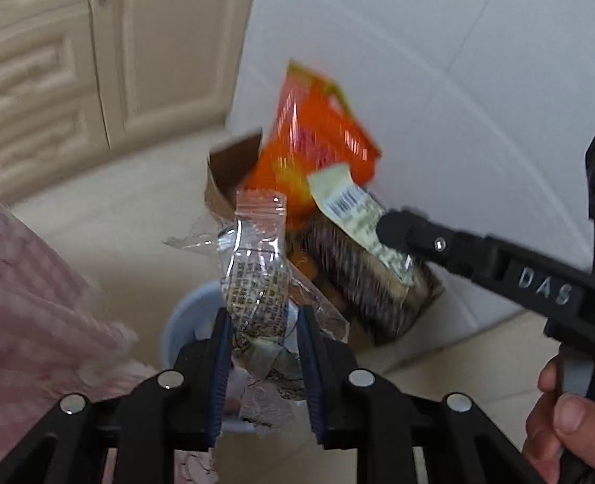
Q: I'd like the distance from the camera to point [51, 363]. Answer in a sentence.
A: The distance from the camera to point [51, 363] comes out to 7.2 inches.
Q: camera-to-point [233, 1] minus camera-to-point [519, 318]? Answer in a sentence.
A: From the camera, point [233, 1] is more distant than point [519, 318] by 5.6 inches.
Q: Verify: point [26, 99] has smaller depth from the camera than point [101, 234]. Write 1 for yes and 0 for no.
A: 1
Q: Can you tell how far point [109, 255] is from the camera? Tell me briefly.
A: The distance between the lens and point [109, 255] is 29.4 inches.
